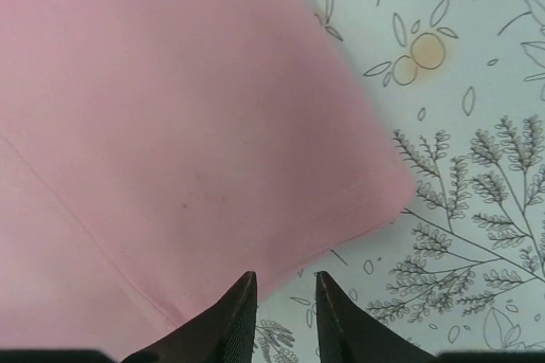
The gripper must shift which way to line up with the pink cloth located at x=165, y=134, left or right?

Left

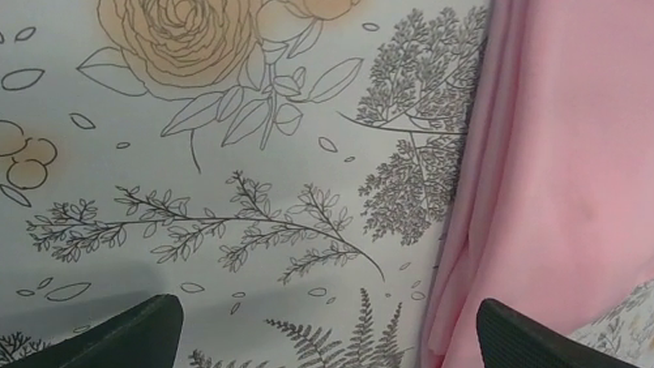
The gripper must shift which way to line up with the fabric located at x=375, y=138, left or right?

Right

